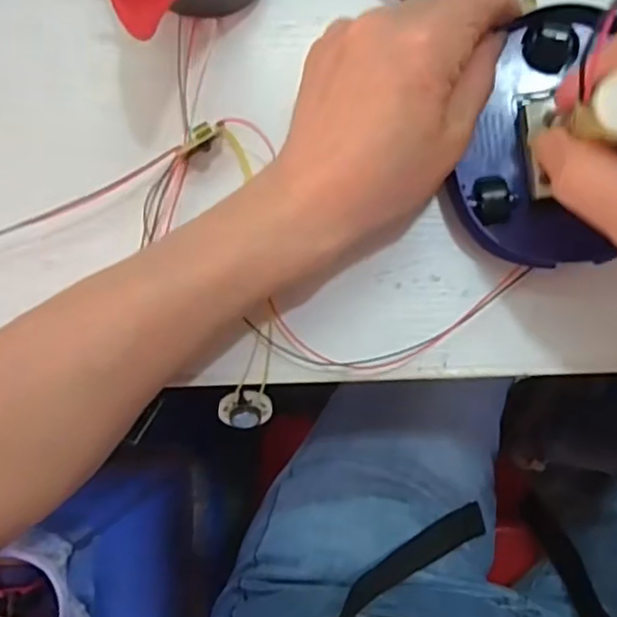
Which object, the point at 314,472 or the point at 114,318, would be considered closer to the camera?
the point at 114,318

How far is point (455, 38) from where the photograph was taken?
0.801 feet

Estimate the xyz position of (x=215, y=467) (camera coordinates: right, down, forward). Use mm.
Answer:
(-92, 162, 676)

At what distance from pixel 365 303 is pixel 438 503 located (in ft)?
0.74

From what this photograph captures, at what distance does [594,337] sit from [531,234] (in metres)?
0.06

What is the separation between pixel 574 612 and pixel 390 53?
42.2 centimetres

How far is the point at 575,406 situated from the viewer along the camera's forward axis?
871mm

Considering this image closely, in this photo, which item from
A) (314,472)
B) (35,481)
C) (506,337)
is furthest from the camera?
(314,472)

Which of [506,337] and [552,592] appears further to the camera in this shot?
[552,592]

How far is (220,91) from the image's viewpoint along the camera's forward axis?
0.32 m

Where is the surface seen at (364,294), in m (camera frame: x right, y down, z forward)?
(0.027, -0.006, 0.315)

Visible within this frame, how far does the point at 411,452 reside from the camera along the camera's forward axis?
47.8 cm

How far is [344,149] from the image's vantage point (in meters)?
0.25

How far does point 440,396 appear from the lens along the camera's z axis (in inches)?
18.92

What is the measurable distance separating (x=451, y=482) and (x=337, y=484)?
0.09 meters

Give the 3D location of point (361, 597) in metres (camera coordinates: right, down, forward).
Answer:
(0.033, 0.177, 0.400)

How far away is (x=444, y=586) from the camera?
43.6cm

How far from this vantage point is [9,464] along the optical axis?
0.785 feet

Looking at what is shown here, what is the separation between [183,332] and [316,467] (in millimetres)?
259

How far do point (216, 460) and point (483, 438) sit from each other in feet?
0.94

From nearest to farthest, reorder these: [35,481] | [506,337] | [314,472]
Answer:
[35,481], [506,337], [314,472]

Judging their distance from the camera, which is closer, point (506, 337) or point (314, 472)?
point (506, 337)

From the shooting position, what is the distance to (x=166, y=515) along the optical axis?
1.837 ft
